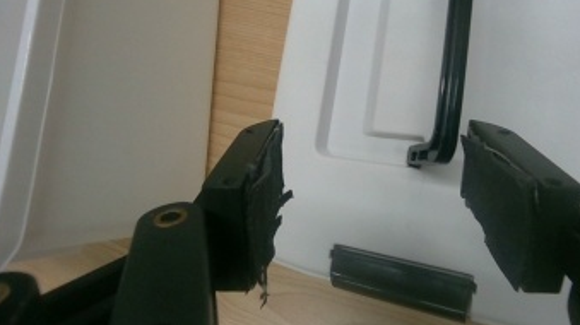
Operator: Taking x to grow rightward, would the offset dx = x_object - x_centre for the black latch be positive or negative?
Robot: positive
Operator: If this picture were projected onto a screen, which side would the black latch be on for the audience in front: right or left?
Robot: right
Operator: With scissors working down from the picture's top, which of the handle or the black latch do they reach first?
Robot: the handle
